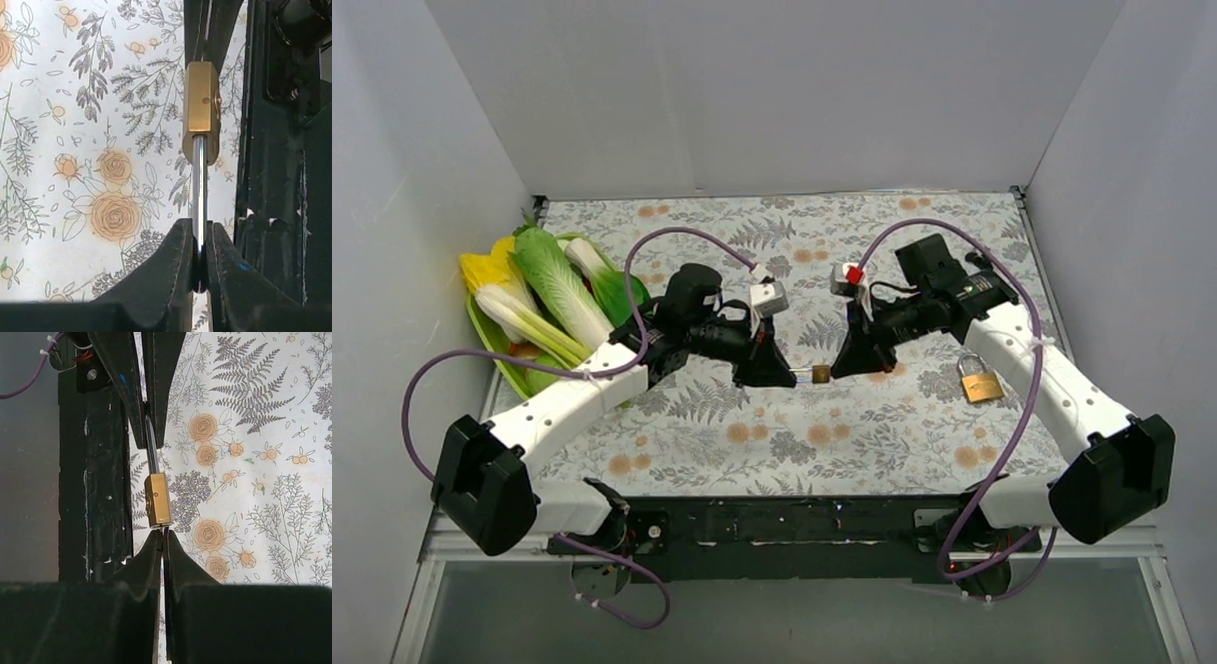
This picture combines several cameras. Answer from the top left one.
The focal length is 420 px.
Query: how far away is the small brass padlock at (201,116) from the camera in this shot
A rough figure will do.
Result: 132 millimetres from the camera.
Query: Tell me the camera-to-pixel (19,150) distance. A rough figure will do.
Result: Estimated at 334 millimetres.
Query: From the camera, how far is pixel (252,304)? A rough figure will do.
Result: Somewhere near 76 millimetres.
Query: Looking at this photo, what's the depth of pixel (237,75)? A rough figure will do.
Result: Estimated at 430 millimetres.
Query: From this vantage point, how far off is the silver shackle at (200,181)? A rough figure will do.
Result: I'd estimate 133 millimetres.
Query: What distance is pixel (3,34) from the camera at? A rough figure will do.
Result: I'd estimate 359 millimetres.
